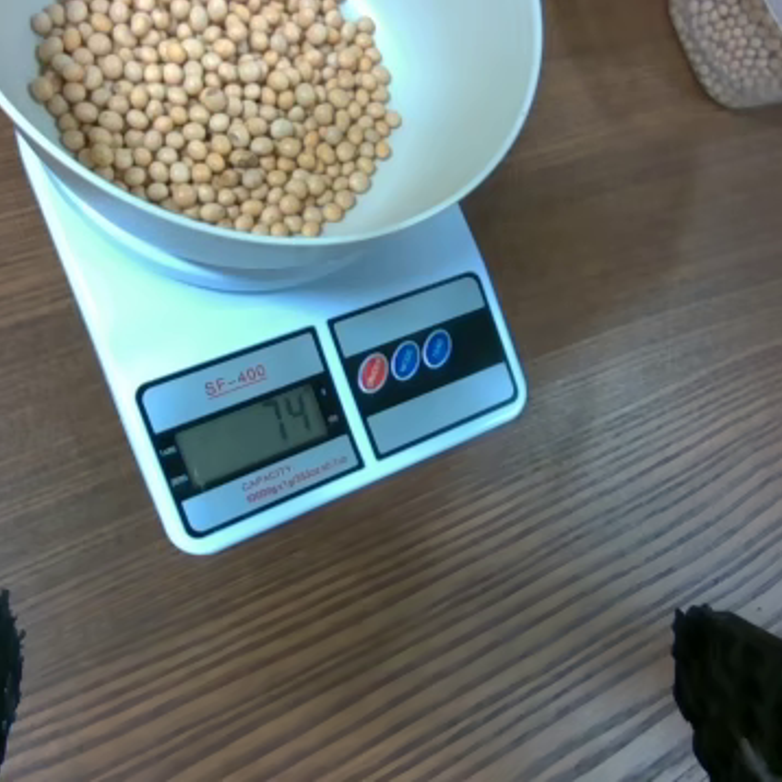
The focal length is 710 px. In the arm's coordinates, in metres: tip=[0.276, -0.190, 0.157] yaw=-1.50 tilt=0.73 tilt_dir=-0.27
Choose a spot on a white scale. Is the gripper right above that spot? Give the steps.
White scale: at (298, 387)
Where the gripper would land: (225, 584)
Error right in the image ≈ 0.021 m
Error up in the image ≈ 0.070 m
Image right, in the arm's axes = (cos(yaw), sin(yaw)) = (cos(-1.50), sin(-1.50)) = (0.071, -0.997)
Image up, in the arm's axes = (-sin(yaw), cos(yaw)) = (0.997, 0.071)
Move = error right × image right + error up × image up = 0.021 × (0.071, -0.997) + 0.070 × (0.997, 0.071) = (0.071, -0.016) m
Target = tip + move = (0.276, -0.190) + (0.071, -0.016) = (0.347, -0.206) m
Length of the move = √(0.071² + (-0.016)²) = 0.073 m
Lined up (within 0.02 m)? 0.073 ≥ 0.02, so no
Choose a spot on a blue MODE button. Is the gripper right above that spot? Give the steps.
Blue MODE button: at (437, 344)
Where the gripper would land: (225, 584)
Error right in the image ≈ 0.076 m
Error up in the image ≈ 0.091 m
Image right, in the arm's axes = (cos(yaw), sin(yaw)) = (cos(-1.50), sin(-1.50)) = (0.071, -0.997)
Image up, in the arm's axes = (-sin(yaw), cos(yaw)) = (0.997, 0.071)
Move = error right × image right + error up × image up = 0.076 × (0.071, -0.997) + 0.091 × (0.997, 0.071) = (0.096, -0.069) m
Target = tip + move = (0.276, -0.190) + (0.096, -0.069) = (0.372, -0.259) m
Length of the move = √(0.096² + (-0.069)²) = 0.118 m
Lined up (within 0.02 m)? 0.118 ≥ 0.02, so no
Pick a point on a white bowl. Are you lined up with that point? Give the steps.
White bowl: at (457, 40)
Where the gripper would land: (225, 584)
Error right in the image ≈ 0.062 m
Error up in the image ≈ 0.182 m
Image right, in the arm's axes = (cos(yaw), sin(yaw)) = (cos(-1.50), sin(-1.50)) = (0.071, -0.997)
Image up, in the arm's axes = (-sin(yaw), cos(yaw)) = (0.997, 0.071)
Move = error right × image right + error up × image up = 0.062 × (0.071, -0.997) + 0.182 × (0.997, 0.071) = (0.186, -0.049) m
Target = tip + move = (0.276, -0.190) + (0.186, -0.049) = (0.462, -0.239) m
Length of the move = √(0.186² + (-0.049)²) = 0.192 m
Lined up (within 0.02 m)? 0.192 ≥ 0.02, so no
